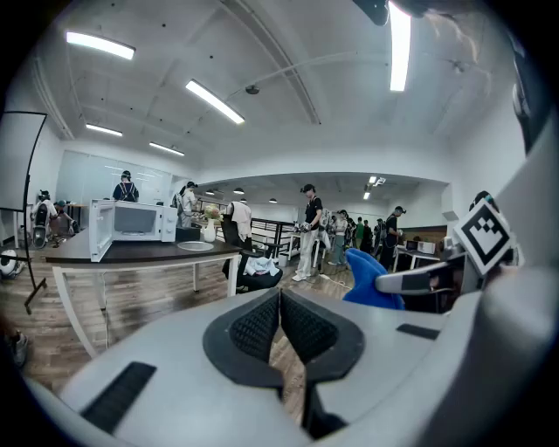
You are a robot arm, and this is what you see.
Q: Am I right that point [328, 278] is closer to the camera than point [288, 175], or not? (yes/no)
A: yes
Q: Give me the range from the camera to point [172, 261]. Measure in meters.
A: ~0.62 m
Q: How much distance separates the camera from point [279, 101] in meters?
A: ~2.28 m
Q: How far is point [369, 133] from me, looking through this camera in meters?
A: ~2.11 m
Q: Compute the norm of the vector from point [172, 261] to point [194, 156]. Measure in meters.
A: ~6.07 m
